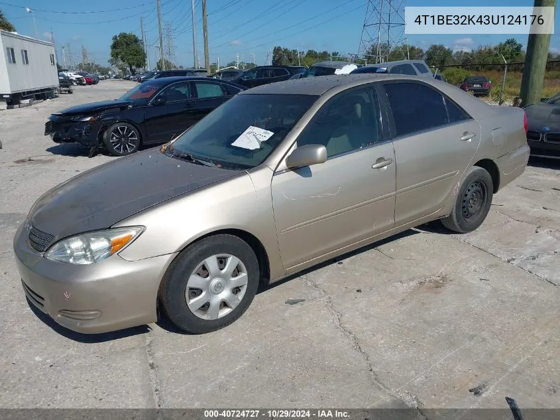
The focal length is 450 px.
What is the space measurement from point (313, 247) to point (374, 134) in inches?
43.0

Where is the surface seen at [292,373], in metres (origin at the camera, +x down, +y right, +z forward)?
(0.97, 0.07, 2.68)

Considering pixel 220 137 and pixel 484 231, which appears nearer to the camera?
pixel 220 137

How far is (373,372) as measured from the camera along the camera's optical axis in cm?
268

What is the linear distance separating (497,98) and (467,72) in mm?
12836

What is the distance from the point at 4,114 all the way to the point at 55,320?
63.3 ft

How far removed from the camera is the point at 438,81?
448 cm

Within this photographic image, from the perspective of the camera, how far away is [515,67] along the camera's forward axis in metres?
31.4

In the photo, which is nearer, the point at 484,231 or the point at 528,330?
the point at 528,330

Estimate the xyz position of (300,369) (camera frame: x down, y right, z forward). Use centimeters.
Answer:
(96, 12, 272)

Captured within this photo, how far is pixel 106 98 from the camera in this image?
27.4 m

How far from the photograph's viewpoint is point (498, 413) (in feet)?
7.75

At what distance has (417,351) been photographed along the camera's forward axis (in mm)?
2867

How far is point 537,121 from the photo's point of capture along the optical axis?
766 cm

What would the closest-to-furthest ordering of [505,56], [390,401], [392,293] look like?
[390,401] → [392,293] → [505,56]

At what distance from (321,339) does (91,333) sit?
4.78 ft

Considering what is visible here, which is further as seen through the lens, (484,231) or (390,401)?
(484,231)

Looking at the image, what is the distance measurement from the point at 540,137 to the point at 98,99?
79.2 ft

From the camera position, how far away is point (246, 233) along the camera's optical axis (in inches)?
122

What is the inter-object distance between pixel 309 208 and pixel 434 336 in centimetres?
121

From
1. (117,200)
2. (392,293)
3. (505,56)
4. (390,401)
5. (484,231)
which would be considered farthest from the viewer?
(505,56)

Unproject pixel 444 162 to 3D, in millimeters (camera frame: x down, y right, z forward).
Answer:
(-435, 1497, 4121)

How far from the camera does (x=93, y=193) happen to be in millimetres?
3250
